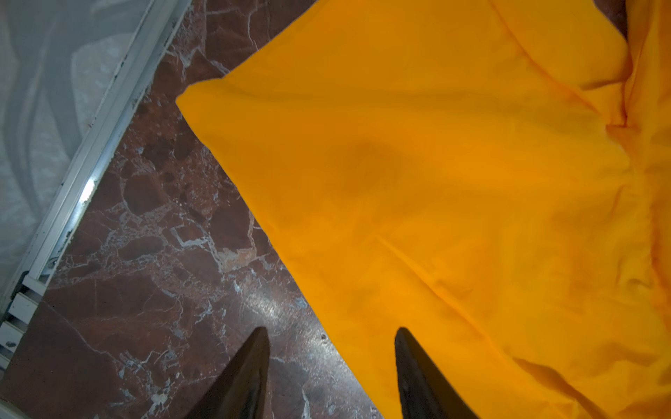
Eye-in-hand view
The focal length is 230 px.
[request] Say the depth of the surface at (292, 265).
[reply] Around 0.196 meters.
[request] Say the depth of the surface at (106, 95).
[reply] Around 0.247 meters.
[request] Say the depth of the surface at (495, 19).
[reply] Around 0.185 meters.
[request] Say the depth of the surface at (438, 382).
[reply] Around 0.066 meters.
[request] Say the depth of the surface at (250, 164).
[reply] Around 0.195 meters.
[request] Say the depth of the surface at (530, 106).
[reply] Around 0.181 meters.
[request] How far does the camera sit from the surface at (168, 376)?
[reply] Around 0.205 meters.
